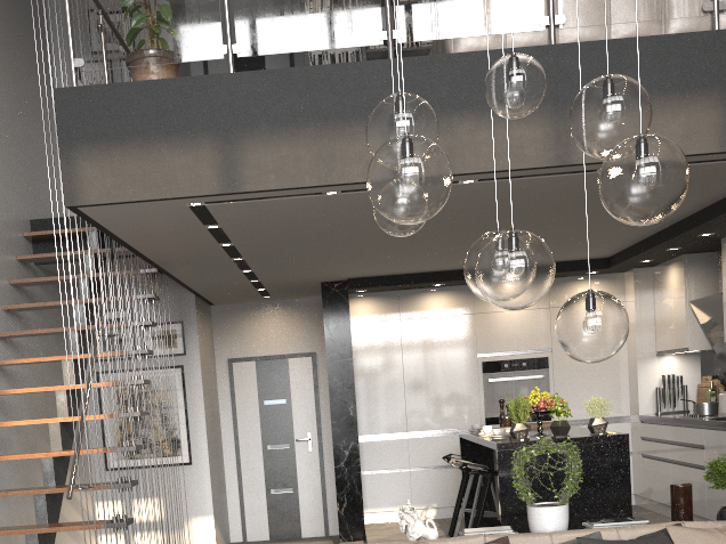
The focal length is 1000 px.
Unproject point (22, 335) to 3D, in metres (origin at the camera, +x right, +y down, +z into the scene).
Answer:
(-2.57, 0.46, 7.52)

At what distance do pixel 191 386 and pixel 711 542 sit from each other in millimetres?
6247

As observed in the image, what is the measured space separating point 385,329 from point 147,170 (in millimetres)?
4972

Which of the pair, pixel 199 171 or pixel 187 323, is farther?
pixel 187 323

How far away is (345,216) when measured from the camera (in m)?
6.35

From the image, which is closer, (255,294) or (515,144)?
(515,144)

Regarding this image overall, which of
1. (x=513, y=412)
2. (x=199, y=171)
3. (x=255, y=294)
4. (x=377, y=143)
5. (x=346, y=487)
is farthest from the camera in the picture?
(x=255, y=294)

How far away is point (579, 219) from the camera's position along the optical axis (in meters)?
7.28

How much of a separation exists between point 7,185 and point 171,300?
7.14ft

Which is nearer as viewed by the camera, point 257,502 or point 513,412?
point 513,412

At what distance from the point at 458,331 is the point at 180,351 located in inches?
108

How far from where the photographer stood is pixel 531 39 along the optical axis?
18.4 feet

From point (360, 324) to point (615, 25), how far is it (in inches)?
194

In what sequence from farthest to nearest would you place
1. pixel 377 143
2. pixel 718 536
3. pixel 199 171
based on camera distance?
1. pixel 199 171
2. pixel 718 536
3. pixel 377 143

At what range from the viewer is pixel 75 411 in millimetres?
7085

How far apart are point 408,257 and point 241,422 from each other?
11.4 feet

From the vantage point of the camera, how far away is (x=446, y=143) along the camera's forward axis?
544 cm

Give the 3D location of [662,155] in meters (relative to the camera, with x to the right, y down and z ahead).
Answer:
(0.78, -0.29, 2.78)

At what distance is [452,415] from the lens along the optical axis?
9969 mm

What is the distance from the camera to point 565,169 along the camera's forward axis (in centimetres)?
555

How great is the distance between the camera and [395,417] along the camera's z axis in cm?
996

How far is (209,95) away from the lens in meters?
5.45

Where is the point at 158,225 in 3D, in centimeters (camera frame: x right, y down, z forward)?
(-122, -27, 611)
